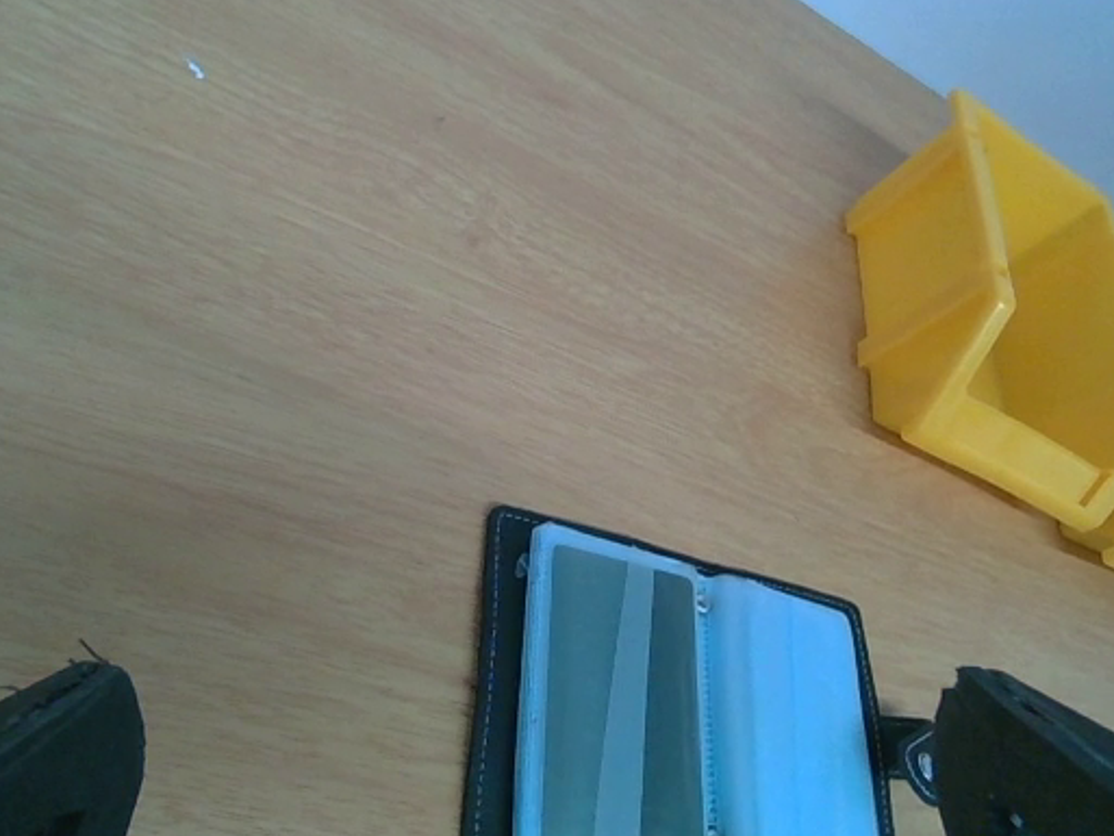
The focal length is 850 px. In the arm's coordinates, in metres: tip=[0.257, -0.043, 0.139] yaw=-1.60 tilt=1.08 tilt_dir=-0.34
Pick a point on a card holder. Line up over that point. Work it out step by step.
Card holder: pixel (676, 737)
Spot straight below the gripper: (248, 820)
Offset right in the image ~ 0.117 m
Offset up in the image ~ 0.029 m
Image right, in the arm's axes = (cos(yaw), sin(yaw)) = (cos(-1.60), sin(-1.60)) = (-0.029, -1.000)
Image up, in the arm's axes = (-sin(yaw), cos(yaw)) = (1.000, -0.029)
Move = offset right * image right + offset up * image up = 0.117 * (-0.029, -1.000) + 0.029 * (1.000, -0.029) = (0.026, -0.118) m
New position = tip + move = (0.257, -0.043) + (0.026, -0.118) = (0.283, -0.161) m
Distance to move = sqrt(0.026**2 + (-0.118)**2) = 0.121 m
Lined up before moving (within 0.02 m)? 0.121 >= 0.02, so no
